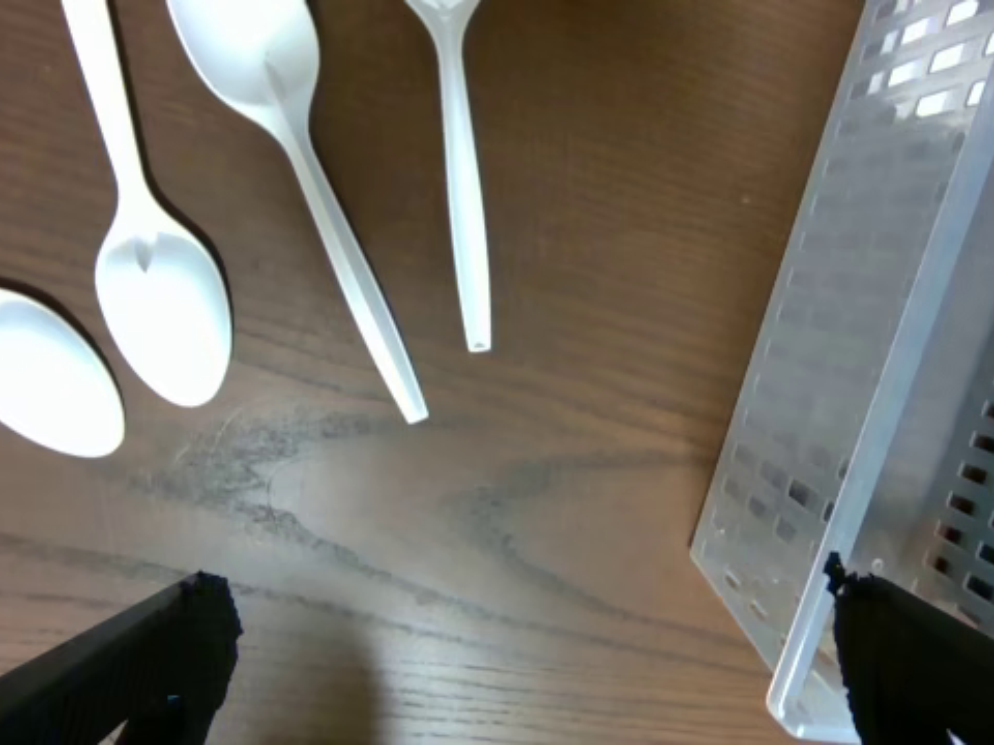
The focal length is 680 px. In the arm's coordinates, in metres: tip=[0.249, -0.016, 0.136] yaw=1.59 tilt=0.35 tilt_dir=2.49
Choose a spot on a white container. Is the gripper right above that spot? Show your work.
White container: pixel (976, 307)
Going straight down, the gripper lands at: (430, 391)
Gap right in the image ≈ 0.224 m
Gap up in the image ≈ 0.030 m
Image right, in the arm's axes = (cos(yaw), sin(yaw)) = (cos(1.59), sin(1.59)) = (-0.019, 1.000)
Image up, in the arm's axes = (-sin(yaw), cos(yaw)) = (-1.000, -0.019)
Move = gap right × image right + gap up × image up = 0.224 × (-0.019, 1.000) + 0.030 × (-1.000, -0.019) = (-0.034, 0.223) m
Target = tip + move = (0.249, -0.016) + (-0.034, 0.223) = (0.215, 0.207) m
Length of the move = √((-0.034)² + 0.223²) = 0.226 m
Lined up (within 0.02 m)? 0.226 ≥ 0.02, so no
